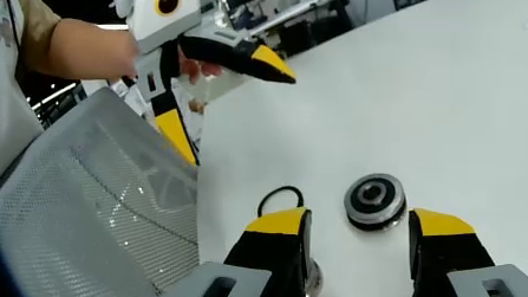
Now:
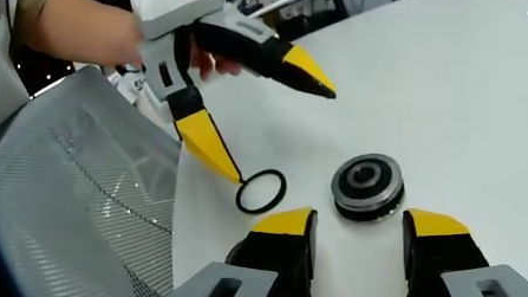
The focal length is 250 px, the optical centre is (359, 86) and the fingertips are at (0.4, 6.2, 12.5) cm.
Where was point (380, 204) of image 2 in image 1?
[386, 217]
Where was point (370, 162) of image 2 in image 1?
[377, 181]
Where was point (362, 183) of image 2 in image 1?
[370, 200]
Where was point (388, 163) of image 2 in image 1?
[392, 182]
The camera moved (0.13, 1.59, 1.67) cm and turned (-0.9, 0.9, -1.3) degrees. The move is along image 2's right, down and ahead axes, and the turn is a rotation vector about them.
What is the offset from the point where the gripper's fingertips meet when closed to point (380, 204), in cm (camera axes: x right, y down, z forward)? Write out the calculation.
In image 1: (386, 217)
Lens distortion: too large to triangulate
Depth by eye ≈ 12.1 cm
Right of the camera ≈ 1.1 cm
Down from the camera ≈ 6.2 cm
From the fingertips = (right, down, depth) - fingertips = (1.1, 6.2, 12.1) - (0.4, 6.2, 12.5) = (0.7, 0.0, -0.4) cm
Would closing now pinch that exact spot? yes
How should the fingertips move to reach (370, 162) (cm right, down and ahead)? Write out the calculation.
In image 1: (377, 181)
Lens distortion: too large to triangulate
Depth by eye ≈ 14.4 cm
Right of the camera = (x - centre x) × depth / focal length = (370 - 359) × 14.4 / 250 = 0.6 cm
Down from the camera = (y - centre y) × depth / focal length = (162 - 86) × 14.4 / 250 = 4.4 cm
From the fingertips = (right, down, depth) - fingertips = (0.6, 4.4, 14.4) - (0.4, 6.2, 12.5) = (0.2, -1.8, 1.9) cm
Would closing now pinch that exact spot? no
